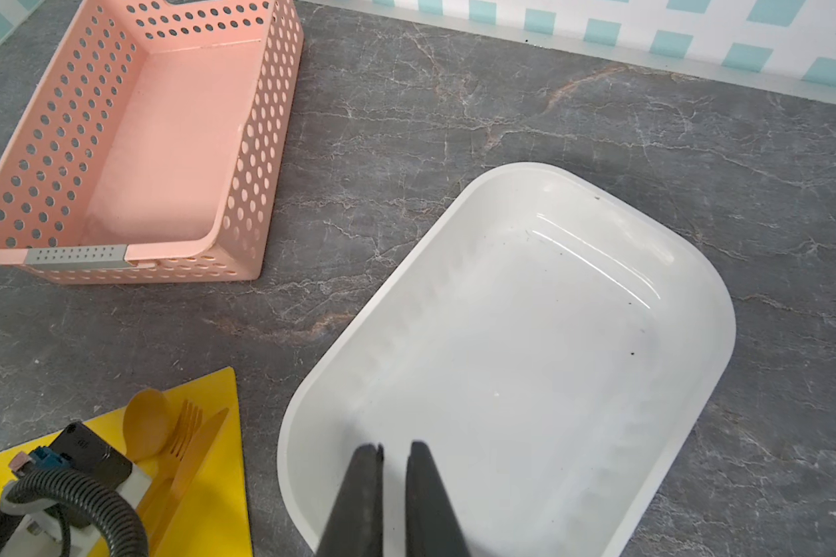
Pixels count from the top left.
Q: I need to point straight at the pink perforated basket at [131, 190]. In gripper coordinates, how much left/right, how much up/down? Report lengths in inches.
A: 9.7 inches to the left, then 3.2 inches down
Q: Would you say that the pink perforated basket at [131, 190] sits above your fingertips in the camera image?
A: yes
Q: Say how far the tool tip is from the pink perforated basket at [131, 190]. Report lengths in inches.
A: 16.7 inches
